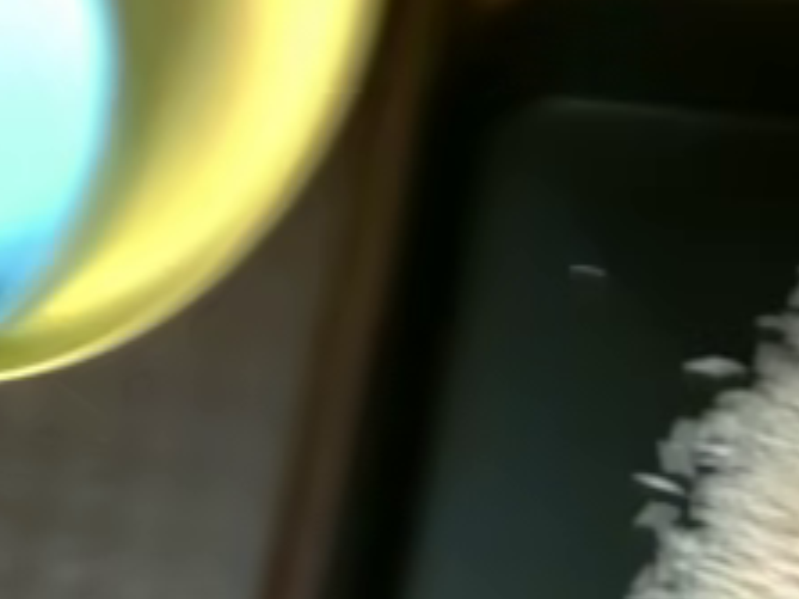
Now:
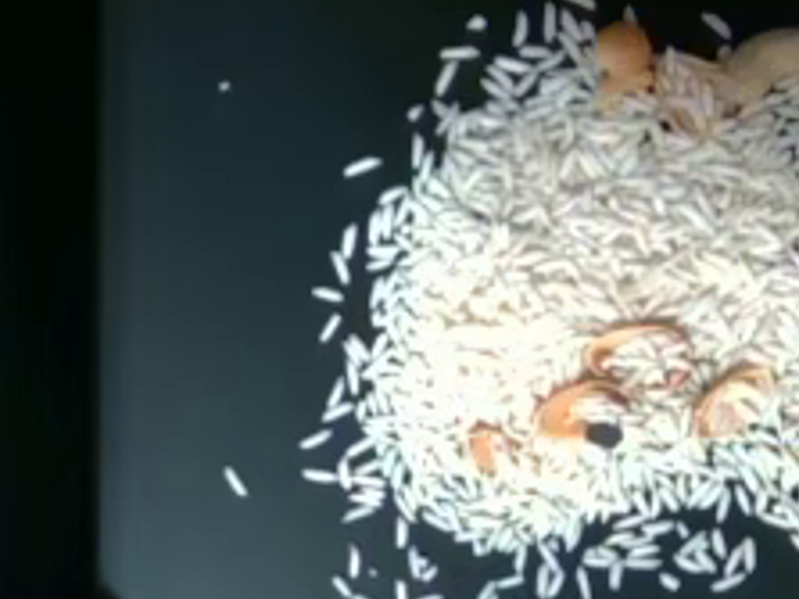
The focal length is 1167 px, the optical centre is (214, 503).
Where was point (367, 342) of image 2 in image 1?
[685, 534]
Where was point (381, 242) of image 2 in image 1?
[716, 440]
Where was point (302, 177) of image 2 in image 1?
[640, 366]
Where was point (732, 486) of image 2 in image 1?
out of view
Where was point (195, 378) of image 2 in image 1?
[508, 542]
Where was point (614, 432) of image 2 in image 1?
out of view
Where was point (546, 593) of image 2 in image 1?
out of view
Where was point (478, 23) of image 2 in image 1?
out of view
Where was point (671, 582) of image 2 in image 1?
out of view
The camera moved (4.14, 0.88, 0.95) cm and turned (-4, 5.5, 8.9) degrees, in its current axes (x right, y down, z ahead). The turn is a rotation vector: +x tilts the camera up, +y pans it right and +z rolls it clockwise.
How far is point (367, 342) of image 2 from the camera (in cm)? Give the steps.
In image 1: (685, 534)
Lens distortion: small
Corrected for the turn = (685, 534) rotated by (4, -5.5, -8.9) degrees = (554, 391)
Disparity in x = 554 - 367 = 187 px
Pixels from centre = 554 - 214 = 340 px
Depth = (focal length × move right - pixels from centre × move ahead) / disparity = (1167 × 4.14 - 340 × 0.95) / 187 = (4831.38 - 323) / 187 = 4508.38 / 187 = 24.1 cm
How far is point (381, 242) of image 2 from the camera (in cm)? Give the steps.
In image 1: (716, 440)
Lens distortion: small
Corrected for the turn = (716, 440) rotated by (4, -5.5, -8.9) degrees = (571, 295)
Disparity in x = 571 - 381 = 190 px
Pixels from centre = 571 - 214 = 357 px
Depth = (focal length × move right - pixels from centre × move ahead) / disparity = (1167 × 4.14 - 357 × 0.95) / 190 = (4831.38 - 339.15) / 190 = 4492.23 / 190 = 23.6 cm
